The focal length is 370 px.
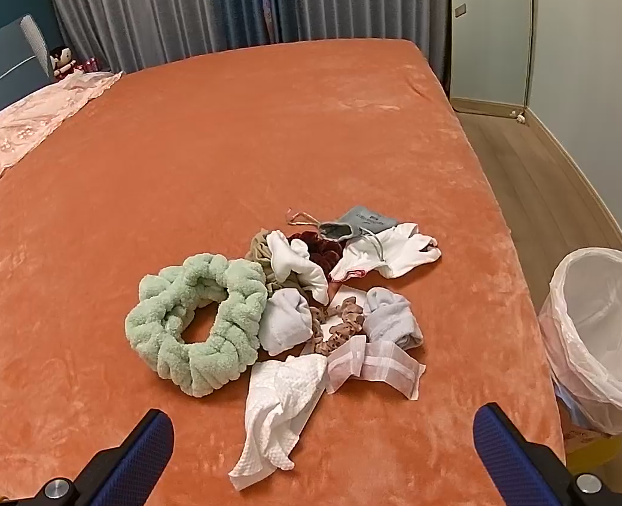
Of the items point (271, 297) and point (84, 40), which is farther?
point (84, 40)

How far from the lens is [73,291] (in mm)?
496

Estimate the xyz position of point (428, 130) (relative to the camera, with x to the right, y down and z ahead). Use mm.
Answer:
(243, -264, 721)

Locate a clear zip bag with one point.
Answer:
(379, 370)

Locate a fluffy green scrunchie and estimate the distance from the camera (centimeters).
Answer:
(194, 322), 42.8 centimeters

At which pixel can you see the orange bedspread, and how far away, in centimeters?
(200, 182), 66.4 centimeters

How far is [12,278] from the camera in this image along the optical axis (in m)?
0.548

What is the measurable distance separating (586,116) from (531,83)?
620 millimetres

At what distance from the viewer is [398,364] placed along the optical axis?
1.068ft

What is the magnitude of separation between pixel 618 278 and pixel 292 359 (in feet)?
1.586

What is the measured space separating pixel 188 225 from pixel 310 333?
12.35 inches

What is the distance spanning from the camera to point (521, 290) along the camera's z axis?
417 mm

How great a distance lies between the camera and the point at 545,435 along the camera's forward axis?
0.915ft

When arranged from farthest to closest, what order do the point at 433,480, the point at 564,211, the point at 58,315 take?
the point at 564,211 → the point at 58,315 → the point at 433,480

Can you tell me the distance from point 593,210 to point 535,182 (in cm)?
29.4

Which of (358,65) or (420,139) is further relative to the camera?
(358,65)

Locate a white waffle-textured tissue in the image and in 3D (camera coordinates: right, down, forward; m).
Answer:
(274,421), at (-0.032, 0.143, 0.290)

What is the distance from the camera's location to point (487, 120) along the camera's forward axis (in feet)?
6.047

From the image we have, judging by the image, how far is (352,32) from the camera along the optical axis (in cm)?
180.3

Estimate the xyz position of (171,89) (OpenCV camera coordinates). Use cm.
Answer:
(-49.7, -60.1, 117.2)

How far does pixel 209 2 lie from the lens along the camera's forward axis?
1.680 m
